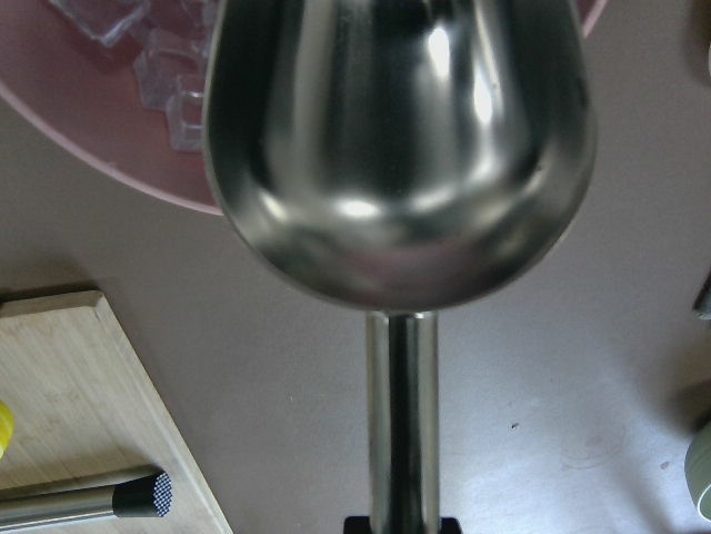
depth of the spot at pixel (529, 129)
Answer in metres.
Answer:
0.096
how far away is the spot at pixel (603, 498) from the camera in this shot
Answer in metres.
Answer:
0.531
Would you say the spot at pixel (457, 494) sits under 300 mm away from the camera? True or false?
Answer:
false
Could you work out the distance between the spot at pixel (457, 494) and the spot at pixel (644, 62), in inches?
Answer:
16.0
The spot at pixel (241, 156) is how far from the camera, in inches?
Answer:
3.9
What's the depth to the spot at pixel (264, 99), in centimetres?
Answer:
9.2
